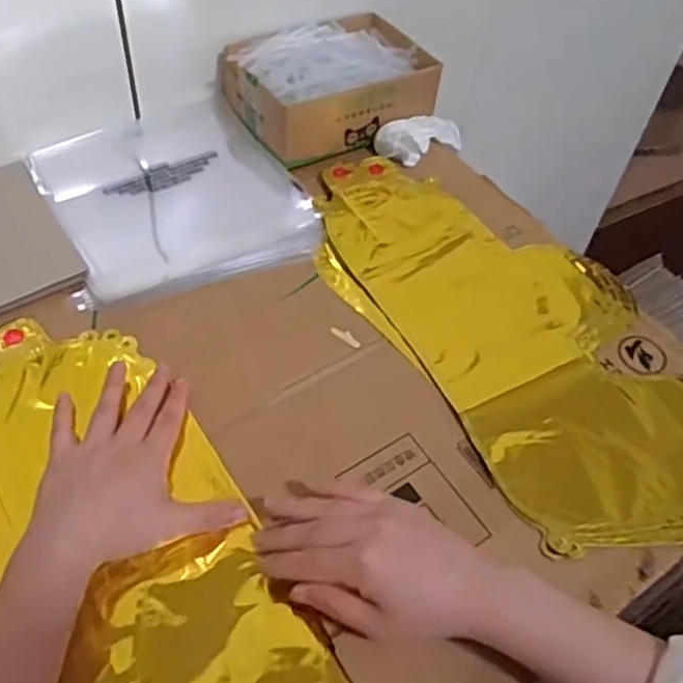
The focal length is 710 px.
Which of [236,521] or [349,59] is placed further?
[349,59]

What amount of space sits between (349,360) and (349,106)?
26.9 cm

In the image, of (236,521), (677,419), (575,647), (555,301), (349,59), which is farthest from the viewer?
(349,59)

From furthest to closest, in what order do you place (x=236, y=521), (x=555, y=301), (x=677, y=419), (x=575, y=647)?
(x=555, y=301), (x=677, y=419), (x=236, y=521), (x=575, y=647)

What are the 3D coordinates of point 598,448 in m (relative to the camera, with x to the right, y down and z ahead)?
(0.187, 0.077, 0.527)

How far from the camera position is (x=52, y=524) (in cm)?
41.7

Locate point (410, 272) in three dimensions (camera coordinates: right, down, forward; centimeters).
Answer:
(6.0, -6.0, 61.2)

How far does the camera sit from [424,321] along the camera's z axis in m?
0.581

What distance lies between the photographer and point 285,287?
0.594 metres

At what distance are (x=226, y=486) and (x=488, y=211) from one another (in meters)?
0.366

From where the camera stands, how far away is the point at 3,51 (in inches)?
25.68

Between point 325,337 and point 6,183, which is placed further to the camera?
point 6,183

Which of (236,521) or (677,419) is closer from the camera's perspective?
(236,521)

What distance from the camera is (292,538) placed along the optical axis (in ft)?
1.397

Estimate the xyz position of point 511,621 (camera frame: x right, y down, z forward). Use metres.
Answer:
(0.094, 0.155, 0.405)

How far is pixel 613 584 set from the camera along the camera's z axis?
0.476 m

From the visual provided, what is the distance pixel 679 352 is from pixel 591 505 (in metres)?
0.171

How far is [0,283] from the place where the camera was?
0.577m

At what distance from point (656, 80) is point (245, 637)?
4.112 ft

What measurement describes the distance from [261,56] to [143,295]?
0.271 meters

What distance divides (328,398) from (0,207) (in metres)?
0.345

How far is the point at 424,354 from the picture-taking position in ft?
1.844

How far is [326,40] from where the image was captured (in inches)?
27.36
